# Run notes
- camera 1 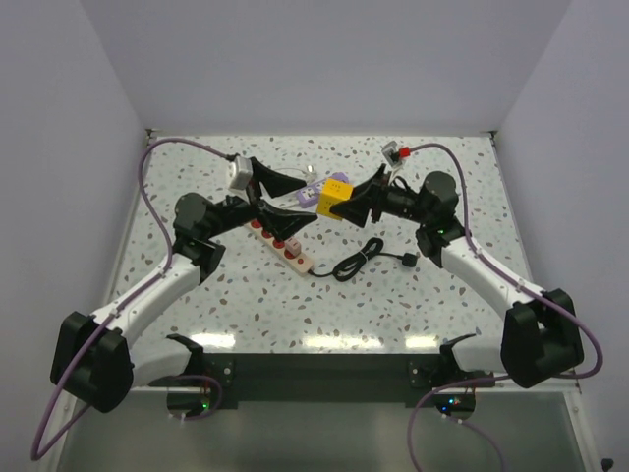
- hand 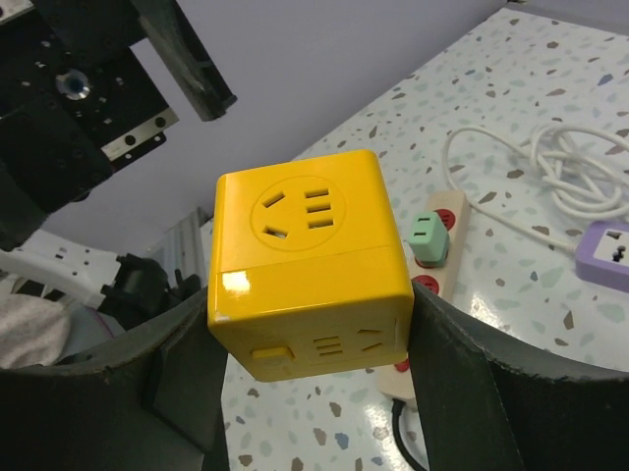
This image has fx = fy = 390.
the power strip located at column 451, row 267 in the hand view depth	41.3 cm.
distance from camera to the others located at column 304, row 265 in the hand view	10.8 cm.
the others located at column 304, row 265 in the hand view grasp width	5.5 cm.
